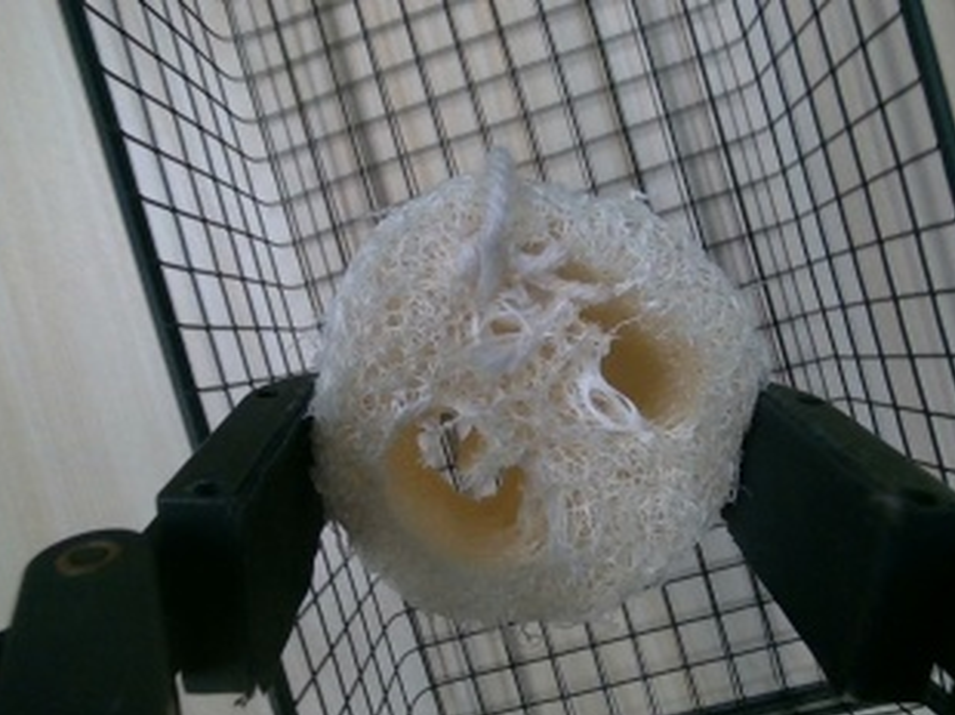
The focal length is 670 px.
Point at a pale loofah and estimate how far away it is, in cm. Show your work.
Pixel: (540, 380)
Opposite edges: (455, 615), (600, 202)
Span in the image = √((600 − 455)² + (615 − 202)²) = 438 px
Physical span ≈ 5.2 cm
Distance from the camera = focal length × physical span / span in the image = 670 × 5.2 / 438 = 8.0 cm
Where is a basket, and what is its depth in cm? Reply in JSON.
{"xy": [753, 112], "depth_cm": 18.9}
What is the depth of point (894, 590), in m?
0.066
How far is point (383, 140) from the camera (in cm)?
20.1
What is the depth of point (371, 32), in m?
0.199
